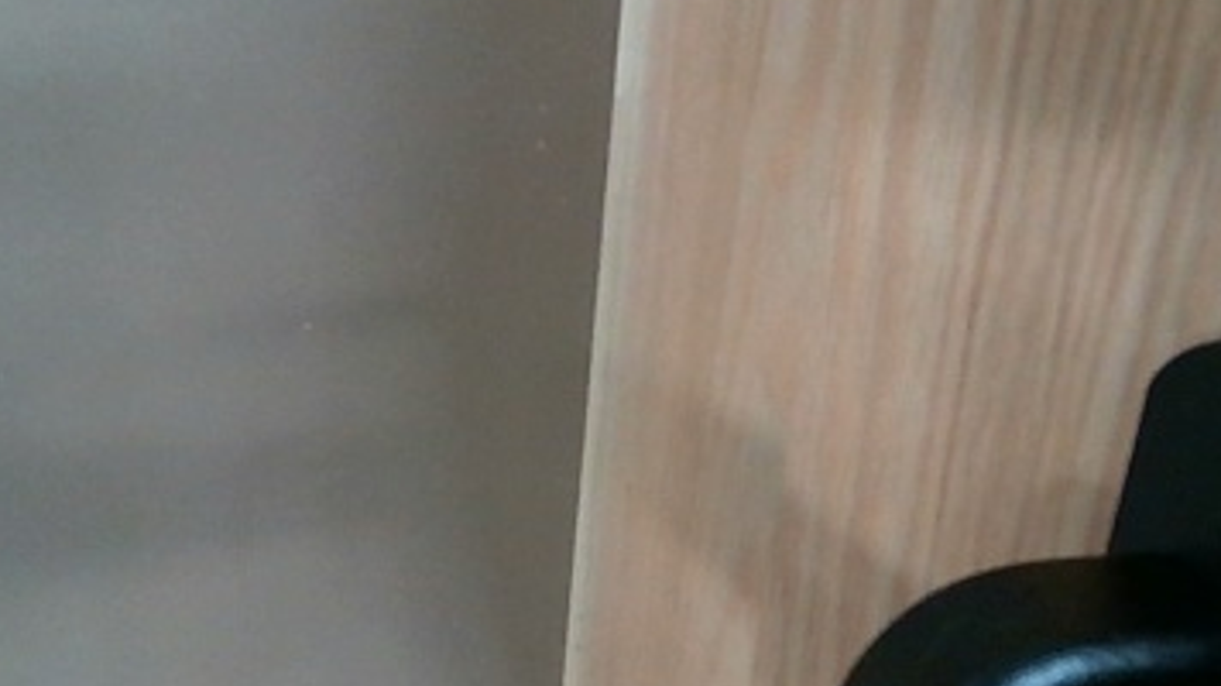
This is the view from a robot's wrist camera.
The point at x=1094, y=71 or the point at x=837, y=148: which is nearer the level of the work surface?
the point at x=837, y=148

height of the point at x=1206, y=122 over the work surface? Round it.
around 23 cm

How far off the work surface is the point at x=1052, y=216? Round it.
around 20 cm

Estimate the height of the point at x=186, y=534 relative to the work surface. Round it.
around 0 cm

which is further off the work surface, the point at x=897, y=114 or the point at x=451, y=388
the point at x=897, y=114

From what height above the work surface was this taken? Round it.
around 35 cm

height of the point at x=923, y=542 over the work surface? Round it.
around 19 cm

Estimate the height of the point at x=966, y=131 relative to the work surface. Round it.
around 18 cm

